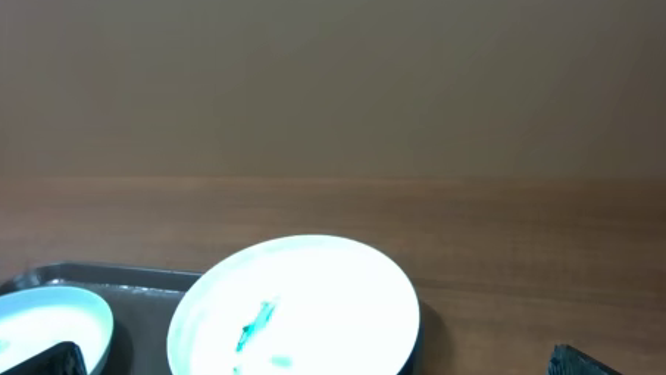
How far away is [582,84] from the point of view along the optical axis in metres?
0.536

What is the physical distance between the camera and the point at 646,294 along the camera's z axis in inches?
15.15

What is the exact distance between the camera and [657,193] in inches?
20.97

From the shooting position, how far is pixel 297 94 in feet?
2.004

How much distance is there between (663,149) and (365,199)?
0.341 m

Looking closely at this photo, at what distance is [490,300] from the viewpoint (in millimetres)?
395

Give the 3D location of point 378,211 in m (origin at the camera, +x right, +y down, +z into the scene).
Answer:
(0.052, 0.027, 0.555)

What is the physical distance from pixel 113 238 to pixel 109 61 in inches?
10.25

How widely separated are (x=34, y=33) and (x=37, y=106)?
0.371ft

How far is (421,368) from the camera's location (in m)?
0.334

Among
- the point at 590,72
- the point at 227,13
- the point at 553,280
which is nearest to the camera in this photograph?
the point at 553,280

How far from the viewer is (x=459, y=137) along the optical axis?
23.30 inches

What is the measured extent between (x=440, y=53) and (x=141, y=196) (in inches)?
17.13

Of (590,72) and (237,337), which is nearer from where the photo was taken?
(237,337)

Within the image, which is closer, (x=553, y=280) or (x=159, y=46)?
(x=553, y=280)

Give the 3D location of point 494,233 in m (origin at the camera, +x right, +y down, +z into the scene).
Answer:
(0.164, 0.046, 0.490)

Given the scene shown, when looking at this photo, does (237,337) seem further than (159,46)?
No

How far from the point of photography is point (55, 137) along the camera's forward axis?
72.5 cm

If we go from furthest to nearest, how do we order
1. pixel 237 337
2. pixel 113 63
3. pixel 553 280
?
1. pixel 113 63
2. pixel 553 280
3. pixel 237 337

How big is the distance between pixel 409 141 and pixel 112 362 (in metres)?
0.412

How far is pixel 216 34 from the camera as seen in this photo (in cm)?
59.9

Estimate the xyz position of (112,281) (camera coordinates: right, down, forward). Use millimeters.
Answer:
(-216, 92, 457)

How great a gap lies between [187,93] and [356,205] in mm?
280
